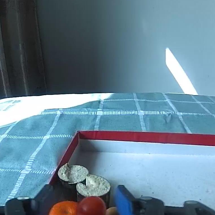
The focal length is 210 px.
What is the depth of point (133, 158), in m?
0.295
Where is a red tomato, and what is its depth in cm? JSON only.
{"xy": [91, 212], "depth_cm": 16.6}
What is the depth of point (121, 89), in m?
1.149
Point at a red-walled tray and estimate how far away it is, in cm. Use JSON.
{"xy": [170, 137], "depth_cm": 29.2}
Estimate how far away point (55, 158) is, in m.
0.312
